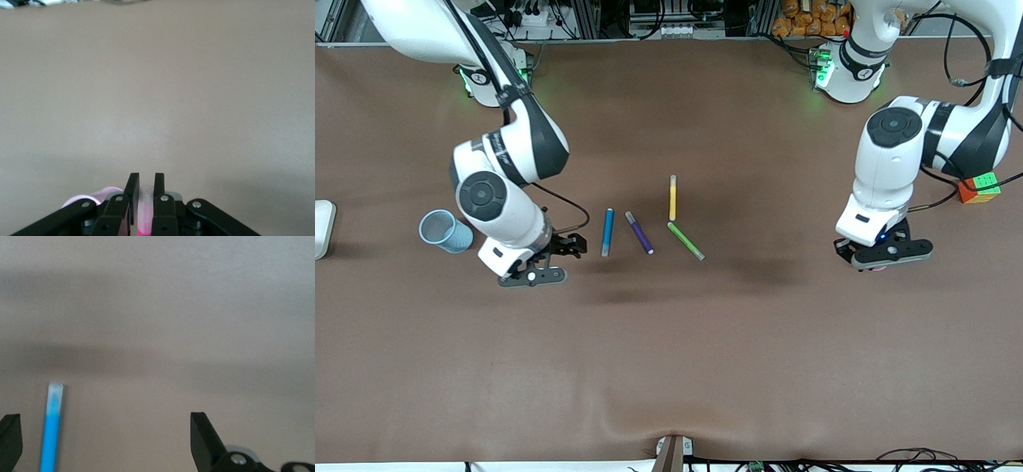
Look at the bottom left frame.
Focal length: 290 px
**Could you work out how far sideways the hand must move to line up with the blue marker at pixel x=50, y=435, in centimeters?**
7.0 cm to the left

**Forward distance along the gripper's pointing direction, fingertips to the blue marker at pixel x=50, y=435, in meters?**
approx. 0.146 m

